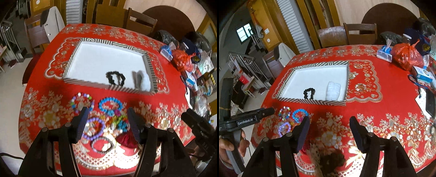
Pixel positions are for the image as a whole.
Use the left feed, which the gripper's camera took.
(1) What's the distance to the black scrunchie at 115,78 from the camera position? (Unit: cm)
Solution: 29.7 cm
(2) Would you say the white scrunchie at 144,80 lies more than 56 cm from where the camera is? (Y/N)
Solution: N
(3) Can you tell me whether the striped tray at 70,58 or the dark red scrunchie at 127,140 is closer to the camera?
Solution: the dark red scrunchie
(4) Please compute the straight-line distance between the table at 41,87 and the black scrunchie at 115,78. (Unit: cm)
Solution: 27.7 cm
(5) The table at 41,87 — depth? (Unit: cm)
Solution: 23.0 cm
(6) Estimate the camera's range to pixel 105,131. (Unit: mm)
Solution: 218 mm
